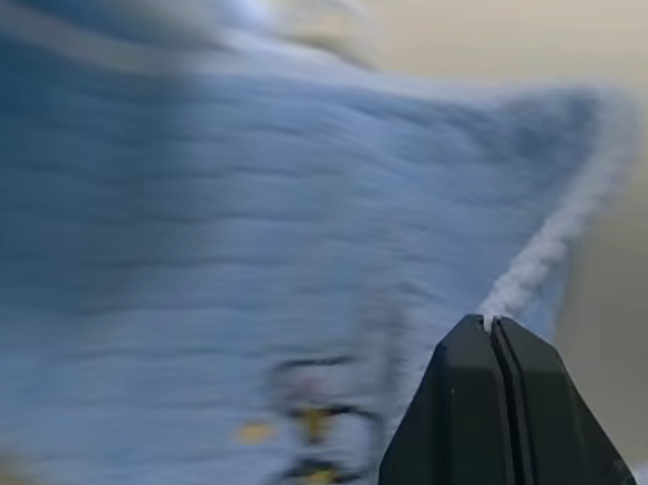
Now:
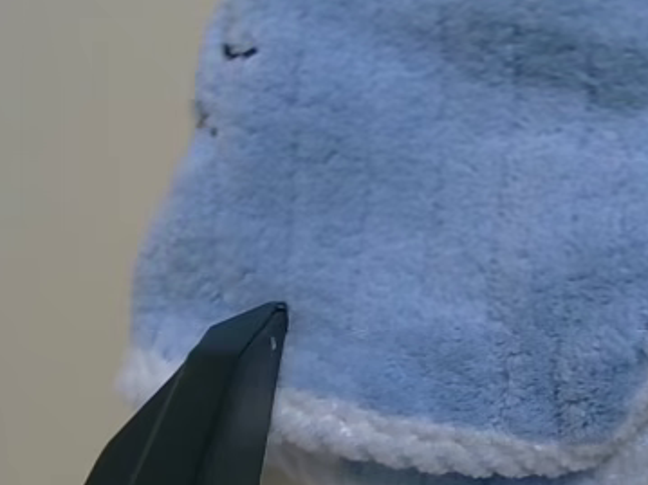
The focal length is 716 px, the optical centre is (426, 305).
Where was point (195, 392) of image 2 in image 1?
on the gripper
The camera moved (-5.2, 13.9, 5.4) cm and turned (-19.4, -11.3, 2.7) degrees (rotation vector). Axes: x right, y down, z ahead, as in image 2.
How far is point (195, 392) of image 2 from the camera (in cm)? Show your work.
Match in image 1: it moves with the camera, so can't triangulate
Depth: about 9.1 cm
